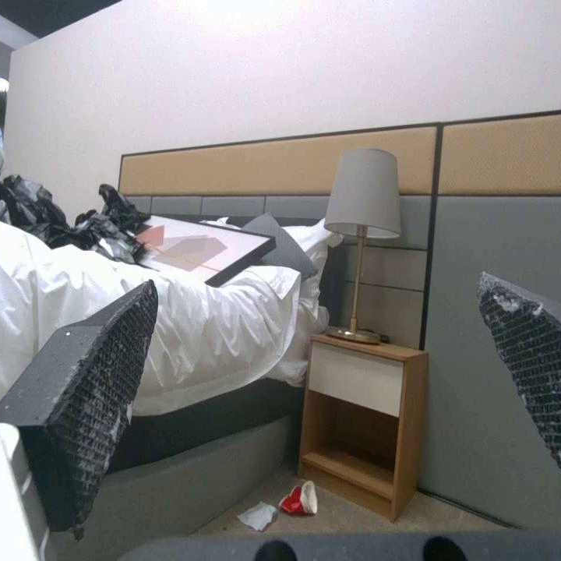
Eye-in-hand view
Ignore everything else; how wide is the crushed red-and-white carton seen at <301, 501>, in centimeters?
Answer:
10.8 centimeters
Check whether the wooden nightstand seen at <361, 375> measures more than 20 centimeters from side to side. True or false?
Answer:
True
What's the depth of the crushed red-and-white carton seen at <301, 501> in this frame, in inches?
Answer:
50.5 inches
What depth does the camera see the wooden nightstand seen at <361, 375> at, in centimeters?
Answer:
138.9 centimeters
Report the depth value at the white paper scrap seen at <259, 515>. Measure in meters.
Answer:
1.238 meters
